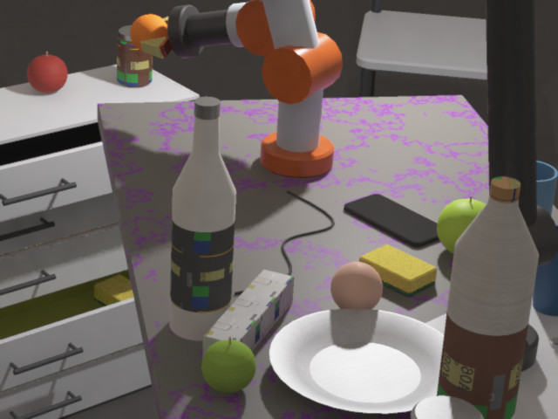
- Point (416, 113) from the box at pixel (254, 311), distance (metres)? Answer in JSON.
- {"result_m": 0.82}
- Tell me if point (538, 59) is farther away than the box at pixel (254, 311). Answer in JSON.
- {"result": true}
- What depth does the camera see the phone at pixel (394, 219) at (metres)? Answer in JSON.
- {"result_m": 2.04}
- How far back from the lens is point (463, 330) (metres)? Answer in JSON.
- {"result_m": 1.48}
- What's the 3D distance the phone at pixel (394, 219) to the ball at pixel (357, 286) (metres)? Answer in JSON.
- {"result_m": 0.30}
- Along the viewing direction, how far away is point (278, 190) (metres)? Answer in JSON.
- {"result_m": 2.12}
